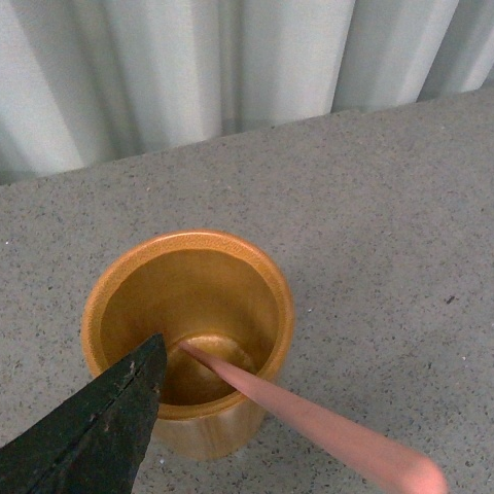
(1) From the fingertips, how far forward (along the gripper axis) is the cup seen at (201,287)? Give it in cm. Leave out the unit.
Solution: 9.9
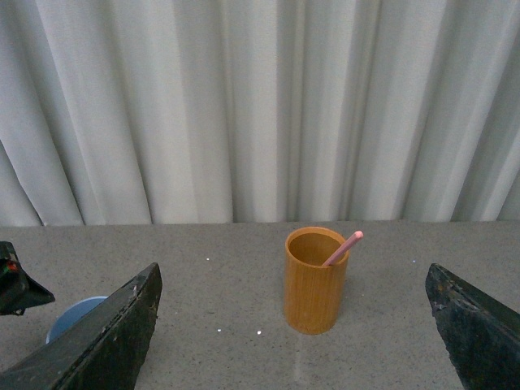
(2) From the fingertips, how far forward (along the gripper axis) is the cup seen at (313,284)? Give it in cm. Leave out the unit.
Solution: 21.6
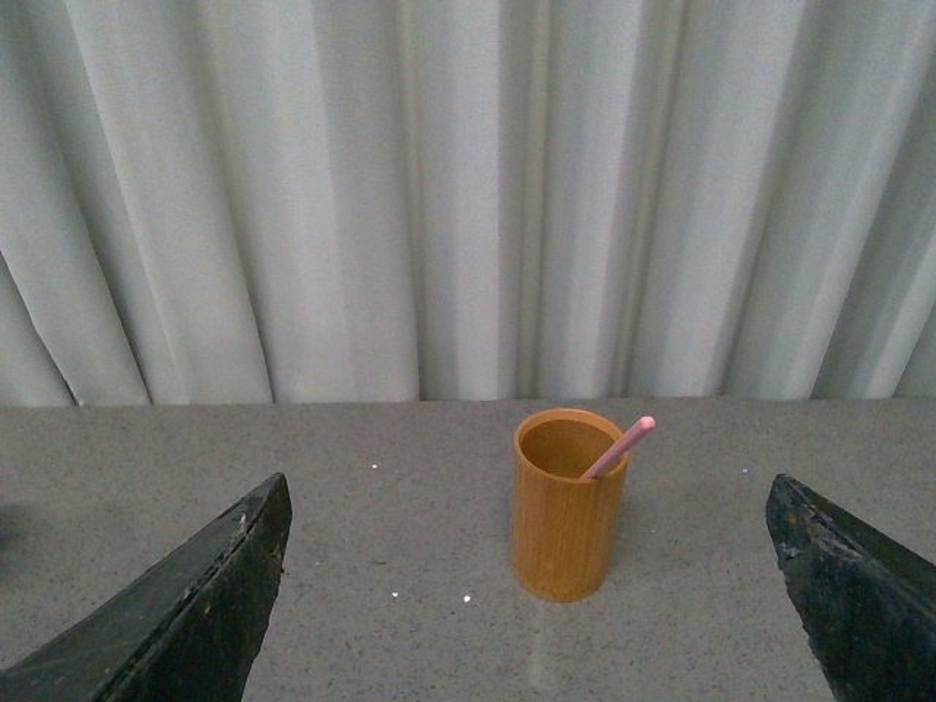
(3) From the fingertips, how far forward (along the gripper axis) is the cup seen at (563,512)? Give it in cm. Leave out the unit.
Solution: 21.5
